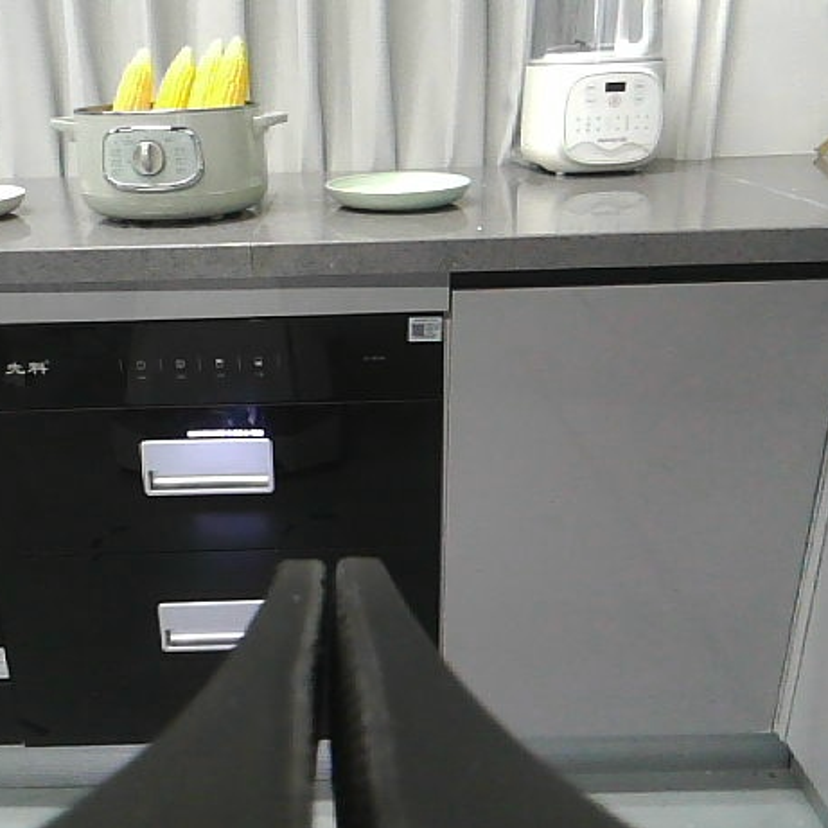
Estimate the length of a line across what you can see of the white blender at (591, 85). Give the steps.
Real size ≈ 19.5 cm
Endpoints: (525, 84), (662, 88)
Size in pixels = sqrt((662 - 525)^2 + (88 - 84)^2) = 137 px
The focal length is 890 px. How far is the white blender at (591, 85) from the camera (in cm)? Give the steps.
Depth = focal length * real size / size in pixels = 890 * 19.5 / 137 = 126.7 cm
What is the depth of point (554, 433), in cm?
107.1
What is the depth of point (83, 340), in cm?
102.9
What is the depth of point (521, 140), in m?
1.454
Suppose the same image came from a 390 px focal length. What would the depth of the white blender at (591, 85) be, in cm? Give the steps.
Depth = focal length * real size / size in pixels = 390 * 19.5 / 137 = 55.5 cm
